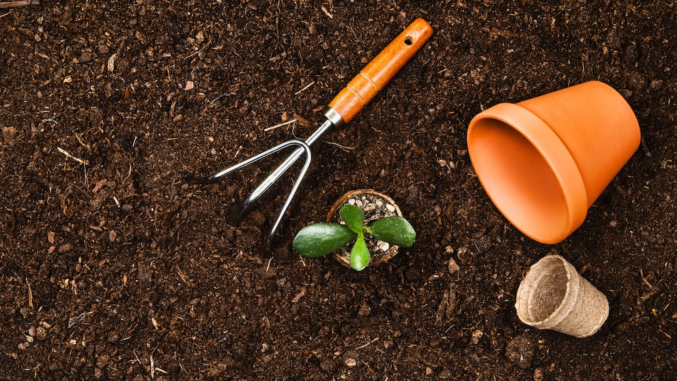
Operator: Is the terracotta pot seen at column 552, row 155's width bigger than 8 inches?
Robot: no
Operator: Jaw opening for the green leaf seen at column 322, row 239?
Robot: 1.1 inches
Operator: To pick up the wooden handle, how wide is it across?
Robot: 0.9 inches
